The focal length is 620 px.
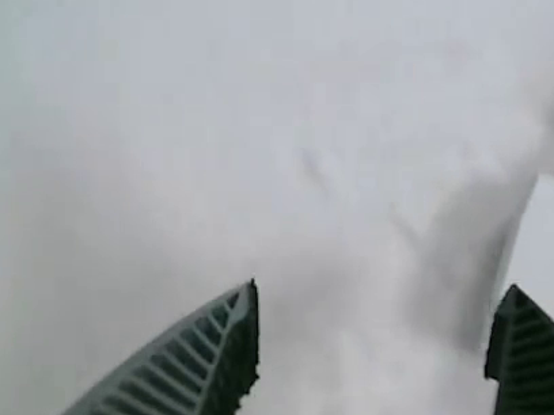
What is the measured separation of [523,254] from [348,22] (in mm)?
80

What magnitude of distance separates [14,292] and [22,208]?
0.03 m

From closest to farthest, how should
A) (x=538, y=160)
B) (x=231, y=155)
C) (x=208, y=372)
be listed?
(x=208, y=372), (x=538, y=160), (x=231, y=155)

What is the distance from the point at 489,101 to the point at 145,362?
0.378 feet

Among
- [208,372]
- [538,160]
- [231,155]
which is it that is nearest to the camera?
[208,372]

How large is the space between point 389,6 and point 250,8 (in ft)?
0.14

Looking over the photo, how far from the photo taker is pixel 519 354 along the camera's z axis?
103 mm

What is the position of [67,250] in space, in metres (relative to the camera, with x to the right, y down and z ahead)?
(-0.068, 0.014, 0.203)

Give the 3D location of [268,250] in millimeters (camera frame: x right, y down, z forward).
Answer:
(-3, 13, 183)

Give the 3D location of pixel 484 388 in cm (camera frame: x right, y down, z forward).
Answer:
(5.5, 4.8, 16.7)

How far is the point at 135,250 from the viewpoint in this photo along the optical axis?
0.642 ft

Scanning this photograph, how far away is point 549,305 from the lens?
0.534 feet

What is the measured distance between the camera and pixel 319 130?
0.18 m

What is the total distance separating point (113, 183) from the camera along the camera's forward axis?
19.8cm

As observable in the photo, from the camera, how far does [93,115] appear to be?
0.653 feet

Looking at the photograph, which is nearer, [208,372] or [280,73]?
[208,372]

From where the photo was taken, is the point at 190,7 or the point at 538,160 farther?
the point at 190,7

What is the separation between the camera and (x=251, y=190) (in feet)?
0.61

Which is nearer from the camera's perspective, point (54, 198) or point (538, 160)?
point (538, 160)

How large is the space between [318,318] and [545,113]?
0.08 meters

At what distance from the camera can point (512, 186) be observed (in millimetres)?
165

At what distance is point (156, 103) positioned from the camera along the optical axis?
7.58 inches

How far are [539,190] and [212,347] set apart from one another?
10.2 centimetres
